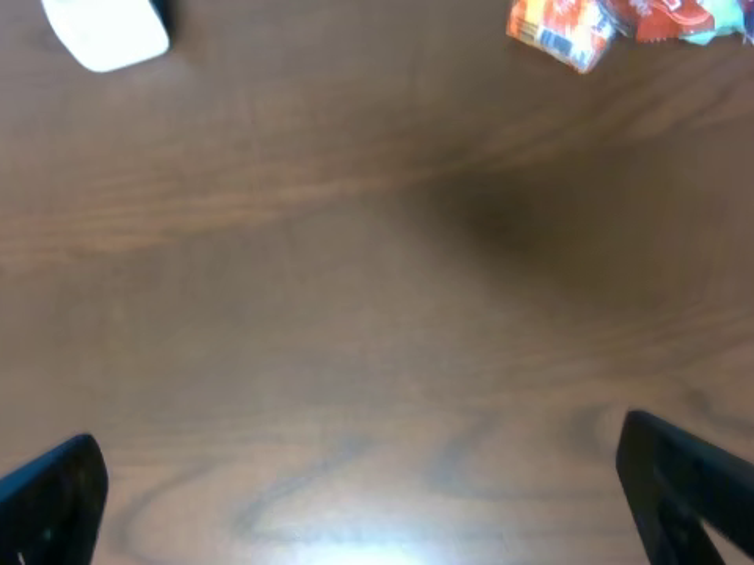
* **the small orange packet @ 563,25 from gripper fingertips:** 39.4 centimetres
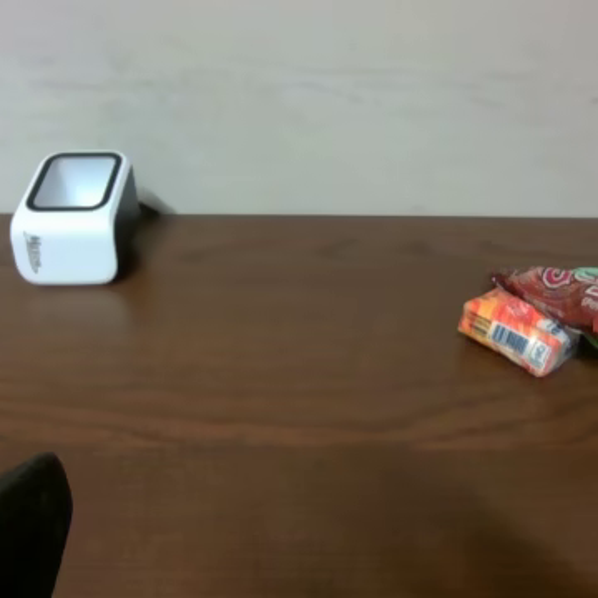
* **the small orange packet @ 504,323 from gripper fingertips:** 31.9 centimetres
